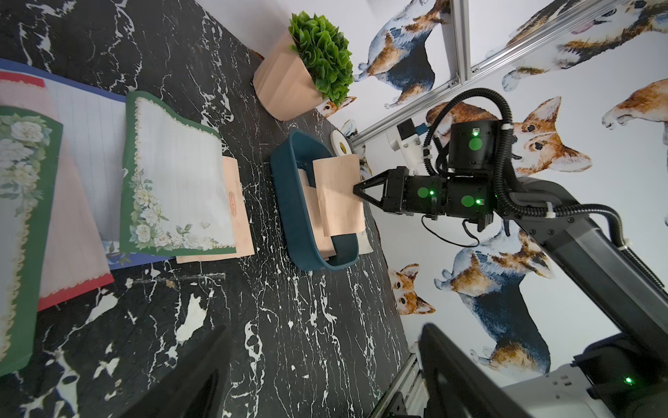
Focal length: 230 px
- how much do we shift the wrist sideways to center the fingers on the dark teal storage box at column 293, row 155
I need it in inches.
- 2.1 inches to the left
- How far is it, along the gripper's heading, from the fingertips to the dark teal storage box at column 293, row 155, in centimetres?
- 30.7 centimetres
